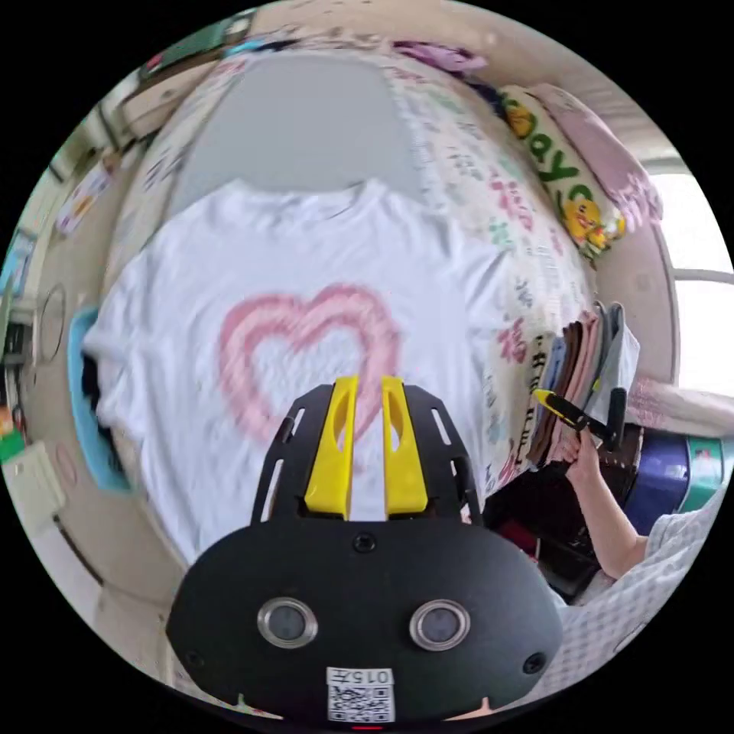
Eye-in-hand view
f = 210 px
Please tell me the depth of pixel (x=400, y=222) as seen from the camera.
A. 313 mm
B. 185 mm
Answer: A
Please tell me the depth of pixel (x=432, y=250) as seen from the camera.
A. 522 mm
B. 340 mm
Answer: B
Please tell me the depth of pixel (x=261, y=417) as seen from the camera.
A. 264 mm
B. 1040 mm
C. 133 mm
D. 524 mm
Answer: A
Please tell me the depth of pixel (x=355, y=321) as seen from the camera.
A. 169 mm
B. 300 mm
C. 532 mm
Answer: B
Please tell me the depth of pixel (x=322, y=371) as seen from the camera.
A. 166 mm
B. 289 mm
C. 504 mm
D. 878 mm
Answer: B
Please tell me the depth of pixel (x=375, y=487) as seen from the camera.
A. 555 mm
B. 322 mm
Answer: B
